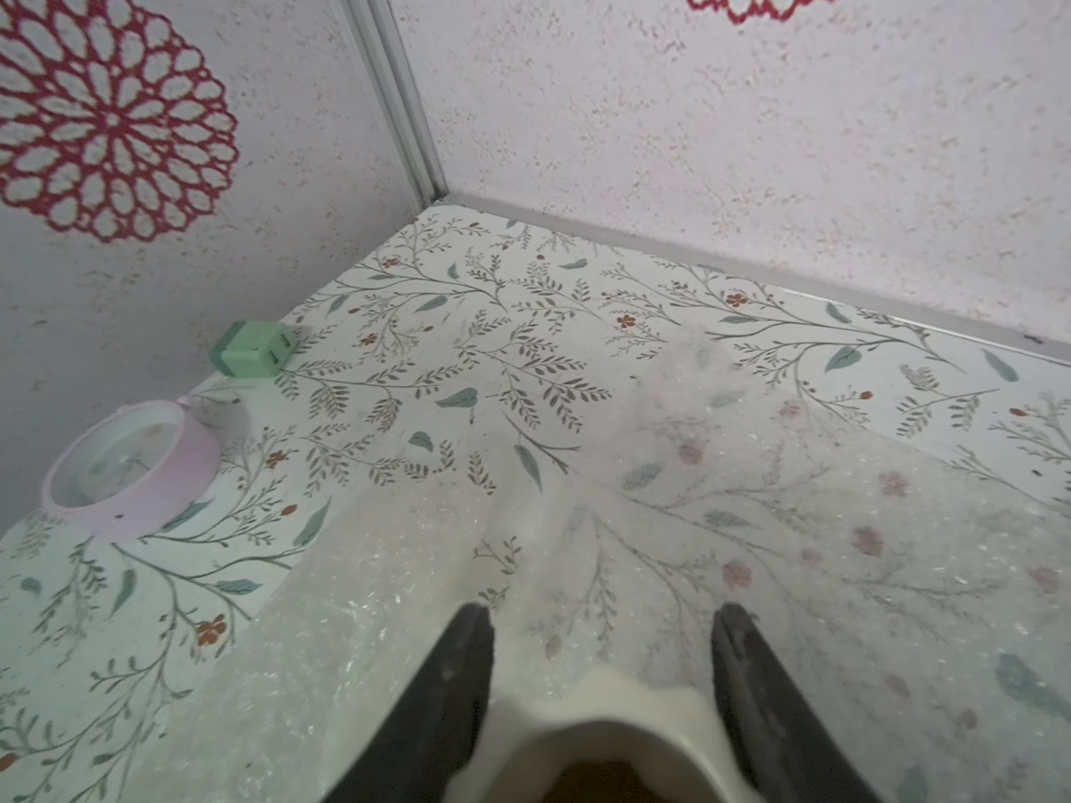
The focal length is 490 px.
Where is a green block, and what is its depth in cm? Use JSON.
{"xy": [255, 345], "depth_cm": 38.9}
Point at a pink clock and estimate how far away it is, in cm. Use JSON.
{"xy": [130, 468], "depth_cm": 32.3}
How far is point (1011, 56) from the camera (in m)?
0.292
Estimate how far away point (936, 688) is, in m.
0.220
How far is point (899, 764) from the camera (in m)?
0.205
